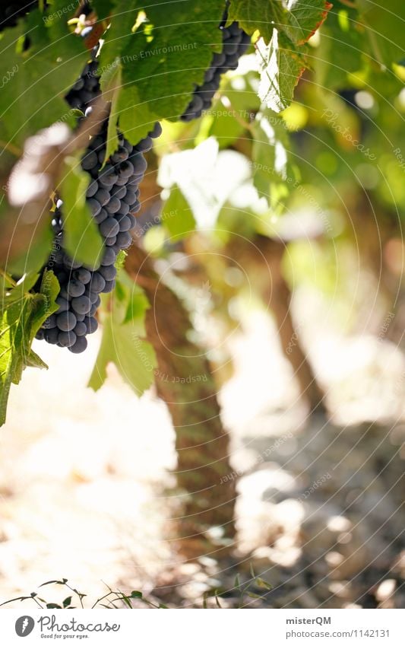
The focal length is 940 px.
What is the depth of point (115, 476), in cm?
143.0
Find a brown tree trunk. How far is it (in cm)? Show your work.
Position in the image: (189, 416)
Endpoints: (141, 249), (219, 555)
Size in the image = √((219 − 141)² + (555 − 249)²) = 316 px
Real size ≈ 40.8 cm
Distance from the camera = focal length × real size ÷ size in the image = 940 × 40.8 ÷ 316 = 121.4 cm
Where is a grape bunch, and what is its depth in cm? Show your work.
Position in the image: (109, 221)
Endpoints: (71, 351), (96, 63)
Size in the image = √((96 − 71)² + (351 − 63)²) = 289 px
Real size ≈ 22.8 cm
Distance from the camera = focal length × real size ÷ size in the image = 940 × 22.8 ÷ 289 = 74.2 cm
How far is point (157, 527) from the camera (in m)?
1.25
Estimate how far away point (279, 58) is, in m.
0.71
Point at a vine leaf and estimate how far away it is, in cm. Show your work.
Position in the image: (124, 338)
Endpoints: (123, 270), (132, 389)
Size in the image = √((132 − 123)² + (389 − 270)²) = 119 px
Real size ≈ 11.9 cm
Distance from the camera = focal length × real size ÷ size in the image = 940 × 11.9 ÷ 119 = 94.0 cm
